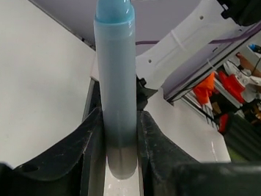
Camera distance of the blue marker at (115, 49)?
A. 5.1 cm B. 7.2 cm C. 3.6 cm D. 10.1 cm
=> D
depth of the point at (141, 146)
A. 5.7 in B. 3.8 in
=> B
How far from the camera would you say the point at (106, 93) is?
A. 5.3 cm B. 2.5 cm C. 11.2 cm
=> C
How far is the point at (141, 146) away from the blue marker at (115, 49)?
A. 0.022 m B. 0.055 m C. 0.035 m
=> C
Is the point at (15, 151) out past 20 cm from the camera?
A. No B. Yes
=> B
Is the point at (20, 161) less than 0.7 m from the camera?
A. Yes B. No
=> A
